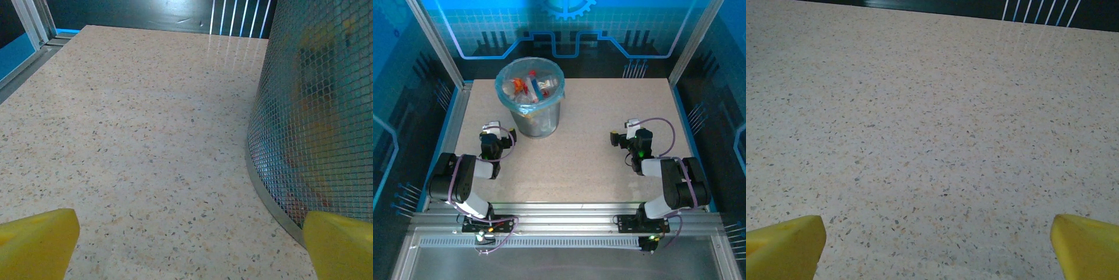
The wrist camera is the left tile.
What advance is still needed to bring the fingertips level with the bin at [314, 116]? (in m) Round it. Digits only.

0.04

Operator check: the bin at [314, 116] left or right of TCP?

right

